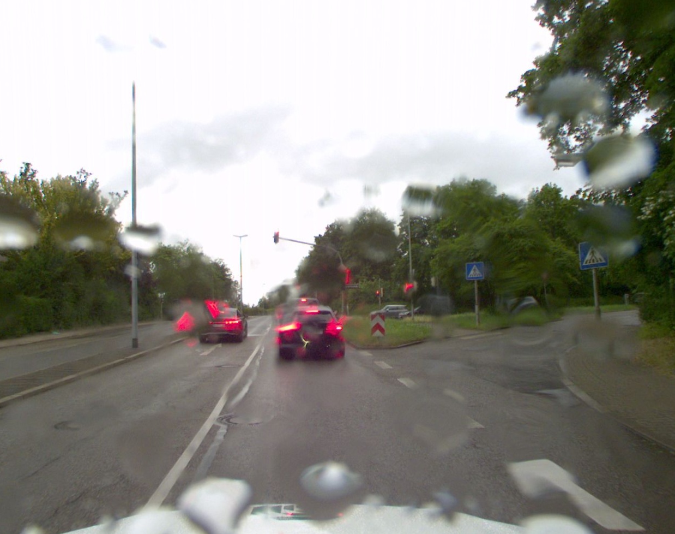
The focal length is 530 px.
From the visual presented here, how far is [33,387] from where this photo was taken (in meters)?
9.27

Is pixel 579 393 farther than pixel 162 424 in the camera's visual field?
Yes

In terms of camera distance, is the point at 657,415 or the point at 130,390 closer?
the point at 657,415

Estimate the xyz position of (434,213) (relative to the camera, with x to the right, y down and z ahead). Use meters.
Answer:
(10.39, -5.75, 61.00)

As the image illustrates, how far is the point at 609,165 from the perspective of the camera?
15.0 metres

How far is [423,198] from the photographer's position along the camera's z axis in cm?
6349

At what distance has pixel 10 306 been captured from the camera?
84.8 feet

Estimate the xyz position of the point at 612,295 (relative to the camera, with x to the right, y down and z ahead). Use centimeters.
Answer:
(3591, 402, 7401)

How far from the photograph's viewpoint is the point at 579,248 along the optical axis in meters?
17.3

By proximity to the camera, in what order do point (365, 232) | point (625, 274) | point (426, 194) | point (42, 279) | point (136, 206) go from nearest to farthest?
point (625, 274) → point (136, 206) → point (42, 279) → point (426, 194) → point (365, 232)

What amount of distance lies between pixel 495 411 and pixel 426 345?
11.0 m

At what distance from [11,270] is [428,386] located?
3617 cm

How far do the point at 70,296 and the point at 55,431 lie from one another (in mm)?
30821

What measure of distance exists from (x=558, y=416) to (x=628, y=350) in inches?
340

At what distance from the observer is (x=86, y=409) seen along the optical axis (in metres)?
7.65

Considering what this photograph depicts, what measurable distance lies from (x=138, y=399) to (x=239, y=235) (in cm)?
5890

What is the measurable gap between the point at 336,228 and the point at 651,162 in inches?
2571

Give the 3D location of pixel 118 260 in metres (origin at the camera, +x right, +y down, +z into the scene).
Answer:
(-16.70, -0.50, 38.66)

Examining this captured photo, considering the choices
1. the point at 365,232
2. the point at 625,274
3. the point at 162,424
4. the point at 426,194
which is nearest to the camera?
the point at 162,424

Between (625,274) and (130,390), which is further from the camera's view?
(625,274)

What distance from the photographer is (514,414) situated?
7.38 meters

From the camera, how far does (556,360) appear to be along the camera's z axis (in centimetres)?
1329

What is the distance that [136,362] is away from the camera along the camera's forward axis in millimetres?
14099
